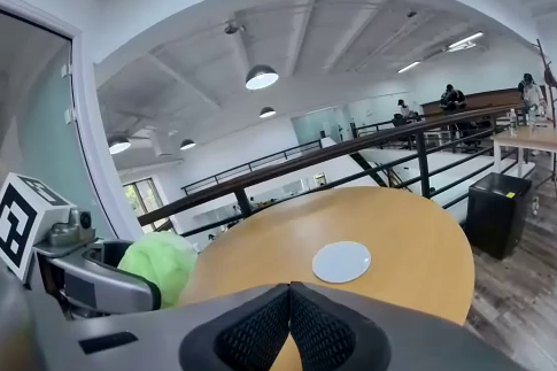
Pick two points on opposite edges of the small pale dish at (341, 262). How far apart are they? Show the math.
Physical size ≈ 15.3 cm
Edge pixels: (312, 262), (370, 262)
Size in pixels = 370 - 312 = 58 px
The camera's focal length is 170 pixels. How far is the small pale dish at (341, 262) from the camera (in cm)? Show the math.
Depth = focal length * physical size / size in pixels = 170 * 15.3 / 58 = 44.8 cm
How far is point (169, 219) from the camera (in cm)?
552.5
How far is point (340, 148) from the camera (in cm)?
107.1
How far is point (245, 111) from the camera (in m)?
5.77
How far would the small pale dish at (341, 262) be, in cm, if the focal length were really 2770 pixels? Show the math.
Depth = focal length * physical size / size in pixels = 2770 * 15.3 / 58 = 730.7 cm
